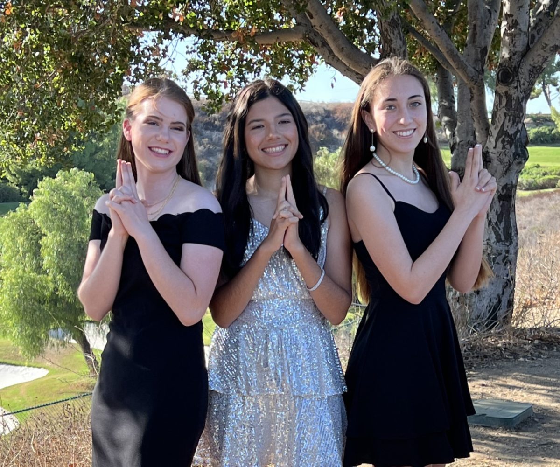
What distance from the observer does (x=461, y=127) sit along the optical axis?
23.0 feet

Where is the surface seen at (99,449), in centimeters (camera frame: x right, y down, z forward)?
(-56, 67, 211)

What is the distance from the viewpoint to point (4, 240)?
35.0m

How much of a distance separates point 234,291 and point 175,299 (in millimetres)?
310

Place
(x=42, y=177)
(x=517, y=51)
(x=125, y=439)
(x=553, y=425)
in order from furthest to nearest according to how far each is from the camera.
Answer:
(x=42, y=177) > (x=517, y=51) > (x=553, y=425) > (x=125, y=439)

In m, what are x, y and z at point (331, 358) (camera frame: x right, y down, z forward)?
(0.18, 0.44, 2.39)

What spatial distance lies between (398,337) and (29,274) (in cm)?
3264

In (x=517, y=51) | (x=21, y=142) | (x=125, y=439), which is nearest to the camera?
(x=125, y=439)

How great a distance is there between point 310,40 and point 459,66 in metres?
1.42

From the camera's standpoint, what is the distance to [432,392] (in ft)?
7.56

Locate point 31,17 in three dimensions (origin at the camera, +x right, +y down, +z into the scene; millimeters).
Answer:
(-2110, -1831, 5801)

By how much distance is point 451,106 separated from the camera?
299 inches

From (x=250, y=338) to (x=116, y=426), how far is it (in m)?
0.53

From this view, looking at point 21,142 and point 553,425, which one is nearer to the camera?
point 553,425

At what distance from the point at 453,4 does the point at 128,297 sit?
6.83m

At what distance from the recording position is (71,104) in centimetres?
720

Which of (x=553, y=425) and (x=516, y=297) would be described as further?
(x=516, y=297)

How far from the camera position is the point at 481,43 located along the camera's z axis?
6.67 meters

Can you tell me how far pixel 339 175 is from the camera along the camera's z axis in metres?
2.57

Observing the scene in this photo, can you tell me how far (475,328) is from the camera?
6.47 m

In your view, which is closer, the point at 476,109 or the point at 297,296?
the point at 297,296

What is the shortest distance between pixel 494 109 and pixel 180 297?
5.16m

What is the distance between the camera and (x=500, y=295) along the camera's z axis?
6598 mm
